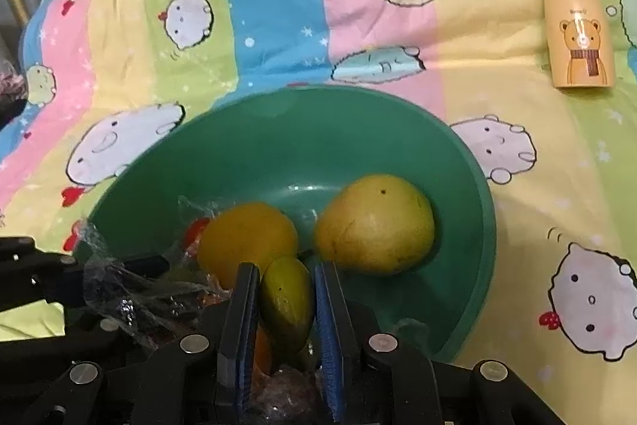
**Question:** To get to the green bowl at (286,149) in this view, which way must the yellow bear-print bottle slide, left or right?
**Answer:** Left.

**Question:** Given the green bowl at (286,149), is the yellow pear-like fruit at (252,232) down or up from it in the picture?
**Answer:** Down.

**Question:** For the yellow pear-like fruit at (252,232) to end up at the yellow bear-print bottle, does it shift right or left?
**Answer:** Right.

**Question:** Is the width of the yellow-green fruit at (375,227) smaller than 3 inches?
**Answer:** Yes.

**Question:** Taking the yellow bear-print bottle as the fixed target, in which direction, right or left, must the yellow-green fruit at (375,227) travel within the frame?
**Answer:** Right.

**Question:** Toward the yellow-green fruit at (375,227) in the image: is the yellow bear-print bottle moved up or down?
**Answer:** Down.

